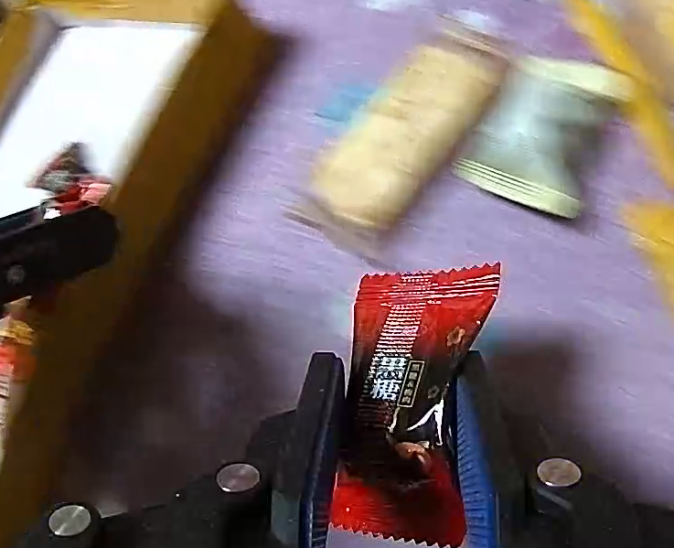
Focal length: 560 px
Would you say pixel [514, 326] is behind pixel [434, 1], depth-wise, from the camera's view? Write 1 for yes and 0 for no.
0
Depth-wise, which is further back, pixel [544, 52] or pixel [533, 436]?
pixel [544, 52]
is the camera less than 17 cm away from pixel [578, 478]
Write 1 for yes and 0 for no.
1
